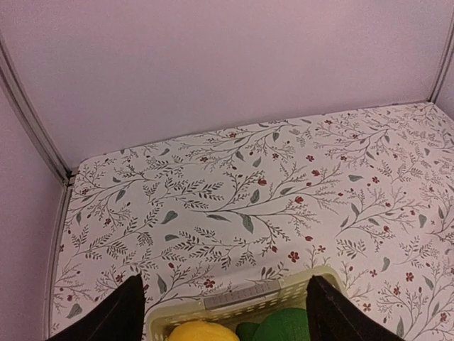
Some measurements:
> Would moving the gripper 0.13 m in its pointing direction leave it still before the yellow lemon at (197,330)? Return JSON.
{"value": false}
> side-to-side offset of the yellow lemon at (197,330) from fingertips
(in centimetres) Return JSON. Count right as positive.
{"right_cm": -3}
